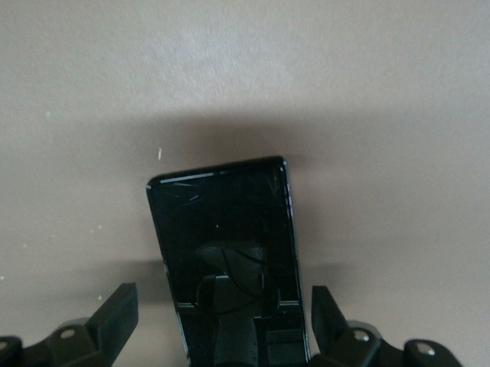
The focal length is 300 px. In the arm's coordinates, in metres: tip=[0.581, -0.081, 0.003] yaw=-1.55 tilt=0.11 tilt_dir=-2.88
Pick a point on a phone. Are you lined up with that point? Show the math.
Phone: at (226, 252)
Where the gripper would land: (227, 292)
Offset right in the image ≈ 0.001 m
Offset up in the image ≈ 0.031 m
Image right, in the arm's axes = (cos(yaw), sin(yaw)) = (cos(-1.55), sin(-1.55)) = (0.021, -1.000)
Image up, in the arm's axes = (-sin(yaw), cos(yaw)) = (1.000, 0.021)
Move = offset right × image right + offset up × image up = 0.001 × (0.021, -1.000) + 0.031 × (1.000, 0.021) = (0.031, 0.000) m
Target = tip + move = (0.581, -0.081) + (0.031, 0.000) = (0.612, -0.081) m
Distance to move = √(0.031² + 0.000²) = 0.031 m
Lined up (within 0.02 m)? 0.031 ≥ 0.02, so no
